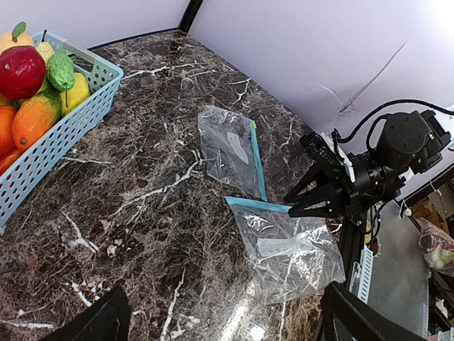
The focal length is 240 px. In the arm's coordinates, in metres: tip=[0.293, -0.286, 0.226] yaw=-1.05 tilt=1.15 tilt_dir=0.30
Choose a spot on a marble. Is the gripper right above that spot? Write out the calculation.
Marble: pixel (130, 213)
Going straight down, the gripper lands at: (146, 320)
Gap right in the image ≈ -0.041 m
Gap up in the image ≈ 0.136 m
Image right, in the arm's axes = (cos(yaw), sin(yaw)) = (cos(-1.05), sin(-1.05)) = (0.498, -0.867)
Image up, in the arm's axes = (-sin(yaw), cos(yaw)) = (0.867, 0.498)
Move = gap right × image right + gap up × image up = -0.041 × (0.498, -0.867) + 0.136 × (0.867, 0.498) = (0.097, 0.103) m
Target = tip + move = (0.293, -0.286) + (0.097, 0.103) = (0.390, -0.183) m
Distance to move = √(0.097² + 0.103²) = 0.141 m
Lined up (within 0.02 m)? 0.141 ≥ 0.02, so no
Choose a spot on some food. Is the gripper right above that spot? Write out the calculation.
Food: pixel (40, 111)
Going straight down, the gripper lands at: (146, 320)
Gap right in the image ≈ -0.179 m
Gap up in the image ≈ 0.174 m
Image right, in the arm's axes = (cos(yaw), sin(yaw)) = (cos(-1.05), sin(-1.05)) = (0.498, -0.867)
Image up, in the arm's axes = (-sin(yaw), cos(yaw)) = (0.867, 0.498)
Move = gap right × image right + gap up × image up = -0.179 × (0.498, -0.867) + 0.174 × (0.867, 0.498) = (0.062, 0.242) m
Target = tip + move = (0.293, -0.286) + (0.062, 0.242) = (0.355, -0.044) m
Distance to move = √(0.062² + 0.242²) = 0.250 m
Lined up (within 0.02 m)? 0.250 ≥ 0.02, so no
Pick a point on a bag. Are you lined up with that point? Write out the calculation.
Bag: pixel (229, 143)
Going straight down, the gripper lands at: (146, 320)
Gap right in the image ≈ 0.110 m
Gap up in the image ≈ 0.322 m
Image right, in the arm's axes = (cos(yaw), sin(yaw)) = (cos(-1.05), sin(-1.05)) = (0.498, -0.867)
Image up, in the arm's axes = (-sin(yaw), cos(yaw)) = (0.867, 0.498)
Move = gap right × image right + gap up × image up = 0.110 × (0.498, -0.867) + 0.322 × (0.867, 0.498) = (0.334, 0.065) m
Target = tip + move = (0.293, -0.286) + (0.334, 0.065) = (0.627, -0.221) m
Distance to move = √(0.334² + 0.065²) = 0.340 m
Lined up (within 0.02 m)? 0.340 ≥ 0.02, so no
